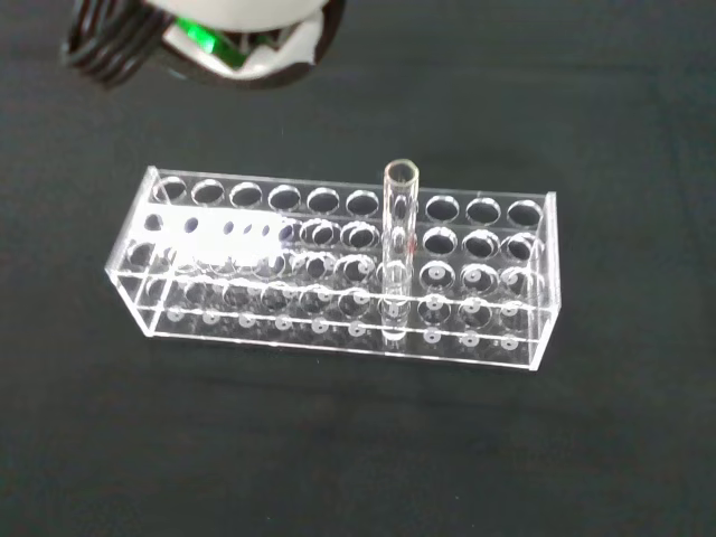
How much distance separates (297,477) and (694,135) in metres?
0.391

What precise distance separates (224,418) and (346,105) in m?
0.281

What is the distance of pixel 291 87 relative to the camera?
57.6 centimetres

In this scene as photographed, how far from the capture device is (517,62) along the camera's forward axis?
0.585m

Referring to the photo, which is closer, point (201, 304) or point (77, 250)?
point (201, 304)

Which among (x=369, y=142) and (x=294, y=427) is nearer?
(x=294, y=427)

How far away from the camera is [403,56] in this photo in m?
0.596

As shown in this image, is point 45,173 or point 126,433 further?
point 45,173

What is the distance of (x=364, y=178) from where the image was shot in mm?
514

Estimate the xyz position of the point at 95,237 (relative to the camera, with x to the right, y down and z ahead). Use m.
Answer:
(-0.189, -0.023, 0.490)

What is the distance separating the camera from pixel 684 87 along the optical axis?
0.559m

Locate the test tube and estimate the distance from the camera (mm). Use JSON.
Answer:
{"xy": [398, 246], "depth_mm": 362}

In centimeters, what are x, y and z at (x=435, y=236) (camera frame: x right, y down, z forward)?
(4.4, -2.0, 40.4)

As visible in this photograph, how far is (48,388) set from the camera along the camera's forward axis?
42.2 cm

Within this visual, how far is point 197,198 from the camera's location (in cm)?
43.2

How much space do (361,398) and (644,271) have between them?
0.682 feet

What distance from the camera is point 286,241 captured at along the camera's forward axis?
16.19 inches

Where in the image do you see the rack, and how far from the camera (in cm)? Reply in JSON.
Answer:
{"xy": [335, 270], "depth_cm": 39.7}

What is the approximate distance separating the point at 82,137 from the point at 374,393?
32.4 cm
